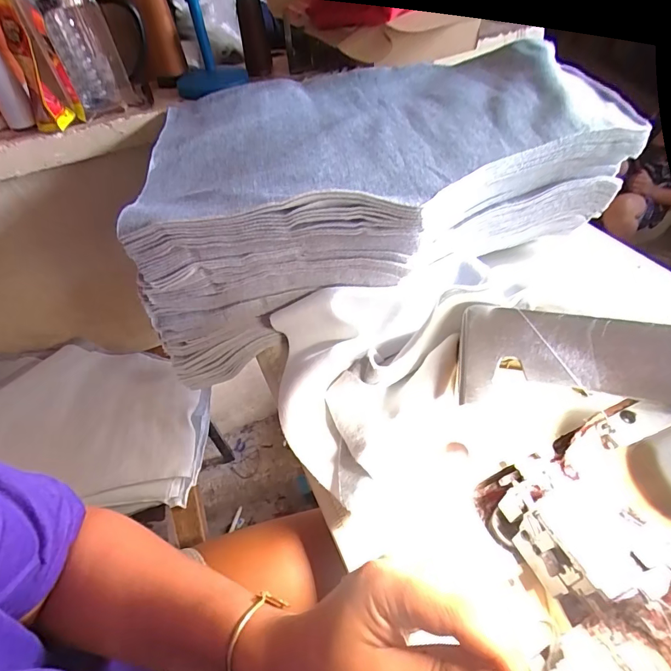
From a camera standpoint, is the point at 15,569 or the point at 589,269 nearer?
the point at 15,569

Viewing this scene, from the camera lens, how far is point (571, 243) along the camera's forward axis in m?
0.568

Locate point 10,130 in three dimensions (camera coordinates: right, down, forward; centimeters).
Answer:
(-44.6, -28.1, 56.2)

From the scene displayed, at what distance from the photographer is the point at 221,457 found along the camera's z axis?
1185 millimetres

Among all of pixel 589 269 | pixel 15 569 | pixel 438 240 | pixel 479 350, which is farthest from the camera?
pixel 589 269

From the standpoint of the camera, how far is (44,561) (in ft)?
0.873

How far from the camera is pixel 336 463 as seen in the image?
37.0 cm

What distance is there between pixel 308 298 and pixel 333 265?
4.4 centimetres

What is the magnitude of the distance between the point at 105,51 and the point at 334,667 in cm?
68.9

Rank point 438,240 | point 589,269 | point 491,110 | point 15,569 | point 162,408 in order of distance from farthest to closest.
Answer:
point 162,408
point 589,269
point 491,110
point 438,240
point 15,569

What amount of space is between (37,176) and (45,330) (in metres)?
0.301

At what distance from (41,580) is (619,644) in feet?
1.210

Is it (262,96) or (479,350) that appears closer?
(479,350)

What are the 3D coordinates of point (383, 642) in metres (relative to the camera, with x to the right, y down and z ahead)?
(0.023, 0.145, 0.194)

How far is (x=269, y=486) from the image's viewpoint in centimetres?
113.7

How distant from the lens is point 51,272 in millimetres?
694

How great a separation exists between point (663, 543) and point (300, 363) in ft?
1.031

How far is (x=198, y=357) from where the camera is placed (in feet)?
1.660

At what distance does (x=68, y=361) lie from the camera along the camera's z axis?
0.764 meters

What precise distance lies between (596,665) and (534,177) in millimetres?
446

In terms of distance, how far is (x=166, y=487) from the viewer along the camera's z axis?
62.5 centimetres

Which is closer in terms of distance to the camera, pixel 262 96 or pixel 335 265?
pixel 335 265

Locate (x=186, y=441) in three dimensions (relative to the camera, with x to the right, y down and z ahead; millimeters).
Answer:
(-244, 173, 668)
